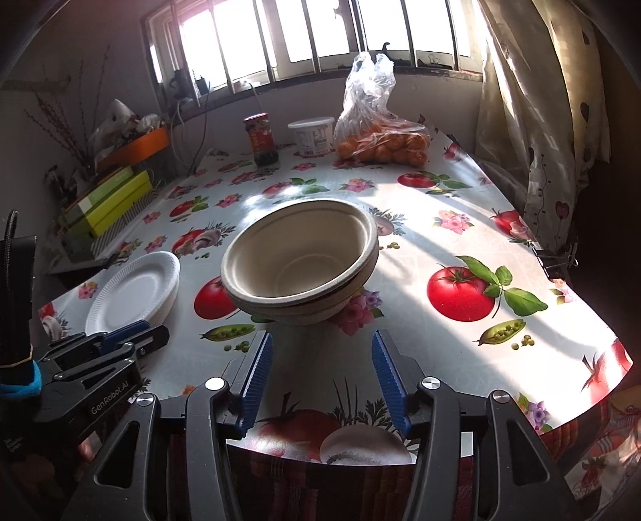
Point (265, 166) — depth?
approximately 0.584 meters
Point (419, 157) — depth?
approximately 0.411 meters
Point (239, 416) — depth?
approximately 0.067 meters
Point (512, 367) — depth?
approximately 0.136 meters
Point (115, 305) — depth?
approximately 0.256 meters
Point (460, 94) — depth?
approximately 0.502 meters
